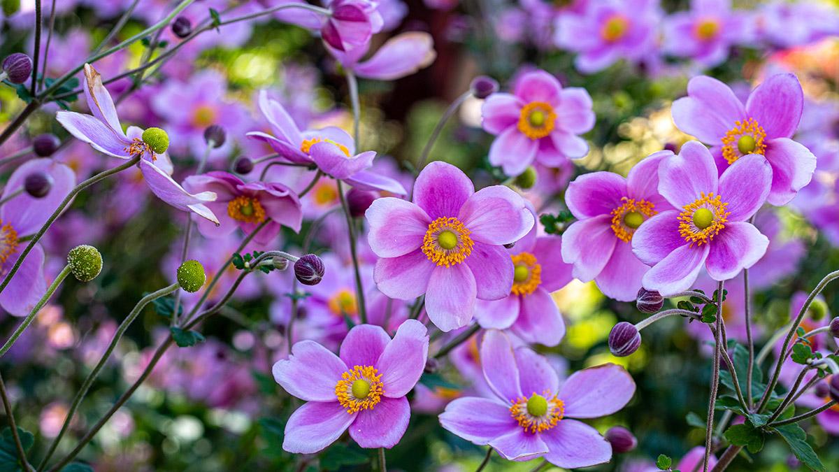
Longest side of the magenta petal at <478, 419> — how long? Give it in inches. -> 1.1
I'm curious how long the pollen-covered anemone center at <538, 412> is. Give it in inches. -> 0.8
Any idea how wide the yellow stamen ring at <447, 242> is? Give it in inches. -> 0.7
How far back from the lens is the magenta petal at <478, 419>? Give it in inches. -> 16.0
